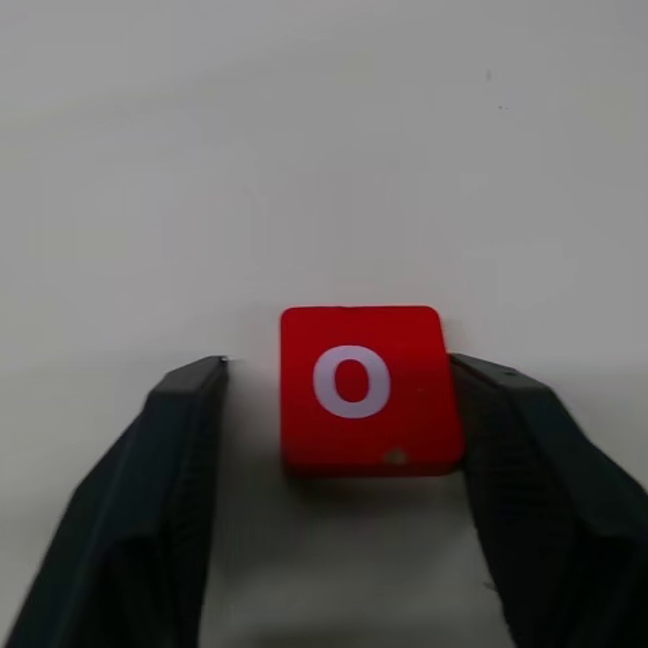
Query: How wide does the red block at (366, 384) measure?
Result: Around 30 mm, I'd say.
